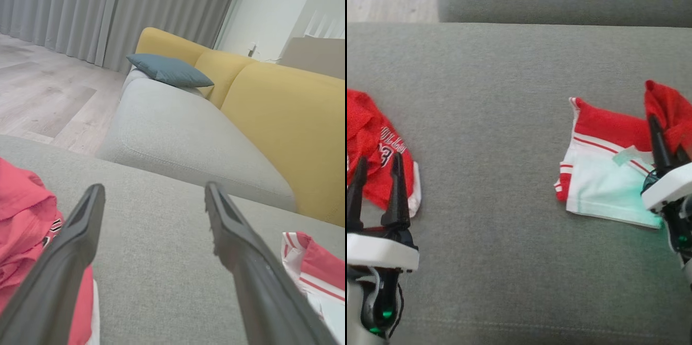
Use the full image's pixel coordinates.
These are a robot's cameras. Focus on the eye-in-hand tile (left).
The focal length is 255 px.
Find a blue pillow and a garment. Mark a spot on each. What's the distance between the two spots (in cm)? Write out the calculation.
Blue pillow: at (168, 70), depth ≈ 162.4 cm
Garment: at (340, 277), depth ≈ 29.0 cm
Gap in the image plane ≈ 76.4 cm
Depth gap = 162.4 − 29.0 = 133.4 cm
Total distance = √(gap in the image plane² + depth gap²) = √(76.4² + 133.4²) = 153.7 cm
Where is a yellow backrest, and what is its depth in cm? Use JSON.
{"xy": [340, 127], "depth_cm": 70.1}
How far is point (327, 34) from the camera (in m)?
1.604
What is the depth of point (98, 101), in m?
2.023
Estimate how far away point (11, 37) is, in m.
3.213
